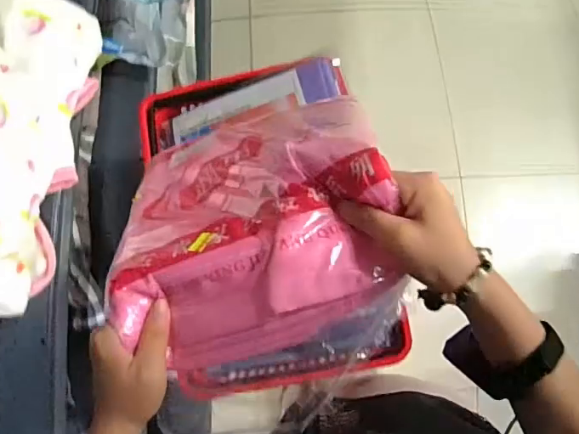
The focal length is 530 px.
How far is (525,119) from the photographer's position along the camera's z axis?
1439 mm

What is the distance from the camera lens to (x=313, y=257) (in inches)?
13.80

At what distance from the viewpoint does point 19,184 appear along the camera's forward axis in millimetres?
526

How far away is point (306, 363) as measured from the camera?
2.281 feet

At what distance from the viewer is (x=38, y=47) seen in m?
0.554

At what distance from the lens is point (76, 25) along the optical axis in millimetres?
592

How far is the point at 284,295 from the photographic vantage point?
1.132ft

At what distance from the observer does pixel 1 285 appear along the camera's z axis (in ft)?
1.646
